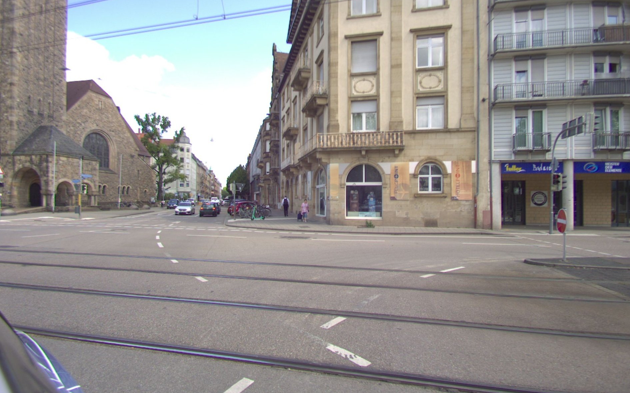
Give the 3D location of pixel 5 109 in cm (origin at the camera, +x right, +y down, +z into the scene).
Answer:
(-3686, -1011, 3892)

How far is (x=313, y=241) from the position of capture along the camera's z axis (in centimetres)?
1525

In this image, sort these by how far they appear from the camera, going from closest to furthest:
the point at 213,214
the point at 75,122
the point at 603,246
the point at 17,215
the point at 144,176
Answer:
1. the point at 603,246
2. the point at 213,214
3. the point at 17,215
4. the point at 75,122
5. the point at 144,176

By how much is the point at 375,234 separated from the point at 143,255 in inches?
488

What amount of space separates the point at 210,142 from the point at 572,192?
3666cm

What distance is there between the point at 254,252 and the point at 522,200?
75.3 ft

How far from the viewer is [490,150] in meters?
19.3

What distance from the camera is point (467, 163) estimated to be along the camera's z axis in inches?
757

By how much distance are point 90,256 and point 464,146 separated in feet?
60.9

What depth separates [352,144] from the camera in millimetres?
20045

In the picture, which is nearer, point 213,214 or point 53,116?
point 213,214

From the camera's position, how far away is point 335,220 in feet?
67.6

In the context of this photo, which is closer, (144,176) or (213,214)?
(213,214)

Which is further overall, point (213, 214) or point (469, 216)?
point (213, 214)

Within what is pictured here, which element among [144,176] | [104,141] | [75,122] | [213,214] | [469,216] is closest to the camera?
[469,216]

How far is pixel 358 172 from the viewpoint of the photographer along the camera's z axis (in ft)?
67.8

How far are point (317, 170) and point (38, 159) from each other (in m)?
35.4

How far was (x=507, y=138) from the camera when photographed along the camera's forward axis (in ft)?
62.6

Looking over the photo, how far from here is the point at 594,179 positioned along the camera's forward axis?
71.1 feet

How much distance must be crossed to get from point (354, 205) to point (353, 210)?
333mm

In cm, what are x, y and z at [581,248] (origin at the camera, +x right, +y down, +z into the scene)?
(1011, 191, 1276)

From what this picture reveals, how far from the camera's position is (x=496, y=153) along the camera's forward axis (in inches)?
755

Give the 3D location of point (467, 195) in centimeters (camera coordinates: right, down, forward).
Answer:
(874, -6, 1921)
